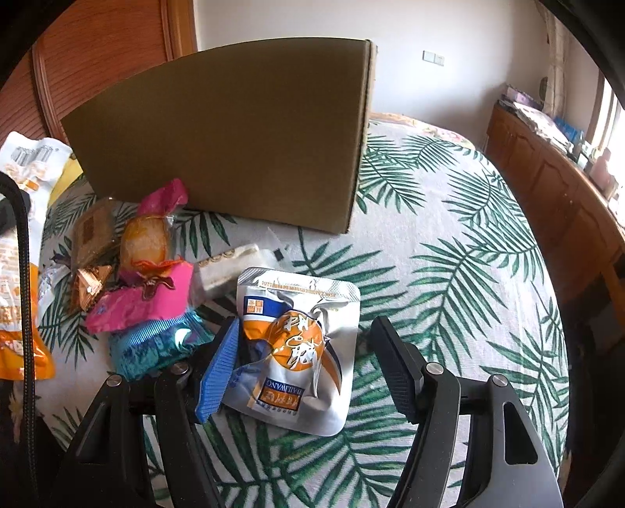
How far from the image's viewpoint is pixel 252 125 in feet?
0.366

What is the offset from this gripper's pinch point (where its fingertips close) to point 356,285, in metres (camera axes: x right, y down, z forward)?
(0.029, -0.021, 0.011)

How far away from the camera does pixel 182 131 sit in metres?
0.121

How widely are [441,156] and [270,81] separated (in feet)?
0.837

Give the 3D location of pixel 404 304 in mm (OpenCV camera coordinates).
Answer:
(57, 27, 131)

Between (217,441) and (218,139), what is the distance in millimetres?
162

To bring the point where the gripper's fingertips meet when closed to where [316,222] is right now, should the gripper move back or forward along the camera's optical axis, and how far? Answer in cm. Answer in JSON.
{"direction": "forward", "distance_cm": 3.0}

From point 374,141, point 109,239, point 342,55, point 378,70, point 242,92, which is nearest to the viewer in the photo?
point 342,55

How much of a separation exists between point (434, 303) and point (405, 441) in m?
0.083

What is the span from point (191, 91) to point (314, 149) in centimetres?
7.8

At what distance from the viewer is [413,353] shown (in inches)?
3.20

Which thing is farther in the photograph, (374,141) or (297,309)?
(374,141)

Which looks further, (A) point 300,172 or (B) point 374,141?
(B) point 374,141

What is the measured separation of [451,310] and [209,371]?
0.134 metres

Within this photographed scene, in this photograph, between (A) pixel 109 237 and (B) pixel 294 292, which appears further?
(A) pixel 109 237

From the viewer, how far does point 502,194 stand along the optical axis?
0.210 m

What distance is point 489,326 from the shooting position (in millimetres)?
117

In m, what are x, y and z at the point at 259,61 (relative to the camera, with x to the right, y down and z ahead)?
(-0.021, -0.090, 0.081)

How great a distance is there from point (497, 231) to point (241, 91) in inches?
9.06

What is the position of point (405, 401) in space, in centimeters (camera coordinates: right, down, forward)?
(3.4, 4.9, 6.7)

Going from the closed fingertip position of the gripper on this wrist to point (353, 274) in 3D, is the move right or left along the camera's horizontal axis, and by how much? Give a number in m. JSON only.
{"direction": "right", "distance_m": 0.028}

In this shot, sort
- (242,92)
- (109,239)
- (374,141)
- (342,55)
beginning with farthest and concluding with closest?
(374,141) → (109,239) → (242,92) → (342,55)

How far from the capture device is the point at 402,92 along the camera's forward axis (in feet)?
4.726

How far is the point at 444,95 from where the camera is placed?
52.34 inches

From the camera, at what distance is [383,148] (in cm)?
25.3

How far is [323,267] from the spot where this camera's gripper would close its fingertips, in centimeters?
3.8

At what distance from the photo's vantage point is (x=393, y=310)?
12.9cm
